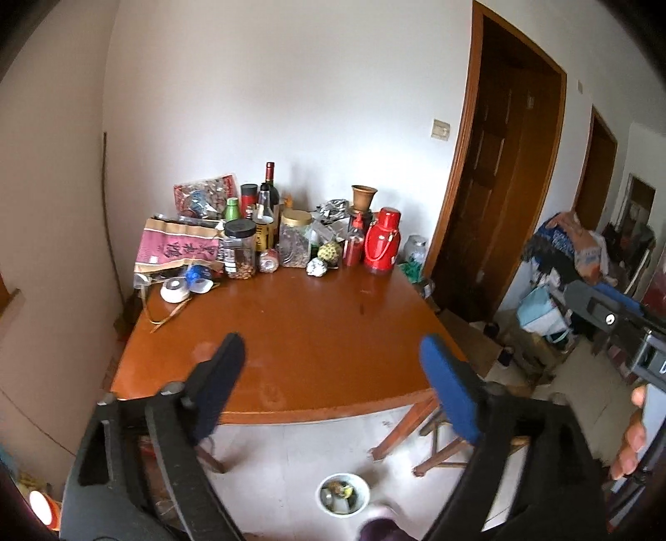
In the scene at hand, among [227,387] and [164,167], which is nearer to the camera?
[227,387]

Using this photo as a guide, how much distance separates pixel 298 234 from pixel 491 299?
1.688 metres

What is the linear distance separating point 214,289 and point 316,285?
0.283 meters

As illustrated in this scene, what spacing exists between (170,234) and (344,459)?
109.1cm

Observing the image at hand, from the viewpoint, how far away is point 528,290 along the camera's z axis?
1.489m

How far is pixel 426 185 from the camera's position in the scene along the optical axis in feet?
3.438

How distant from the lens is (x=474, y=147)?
1.603 metres

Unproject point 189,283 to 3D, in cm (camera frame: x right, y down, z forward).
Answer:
(-36.4, 3.8, 57.3)

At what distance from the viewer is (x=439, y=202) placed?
110.6 cm

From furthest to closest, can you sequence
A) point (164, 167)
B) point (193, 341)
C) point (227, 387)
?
1. point (164, 167)
2. point (193, 341)
3. point (227, 387)

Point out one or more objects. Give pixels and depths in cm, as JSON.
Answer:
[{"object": "pink printed paper bag", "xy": [179, 250], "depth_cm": 65.0}, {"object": "red thermos flask", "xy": [382, 241], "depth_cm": 74.3}, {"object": "crumpled foil-like ball", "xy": [317, 266], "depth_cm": 73.1}, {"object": "pale tiled floor", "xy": [291, 454], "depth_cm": 86.8}]

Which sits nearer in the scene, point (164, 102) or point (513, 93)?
point (164, 102)

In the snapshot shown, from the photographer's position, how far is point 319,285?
2.335 ft

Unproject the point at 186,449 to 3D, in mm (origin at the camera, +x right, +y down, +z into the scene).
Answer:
(-42, 52, 50)

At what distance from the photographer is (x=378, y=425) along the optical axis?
103.5cm

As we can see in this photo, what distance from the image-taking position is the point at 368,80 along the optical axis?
0.762m

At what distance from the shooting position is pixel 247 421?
375mm

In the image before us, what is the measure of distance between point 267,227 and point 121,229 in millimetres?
733
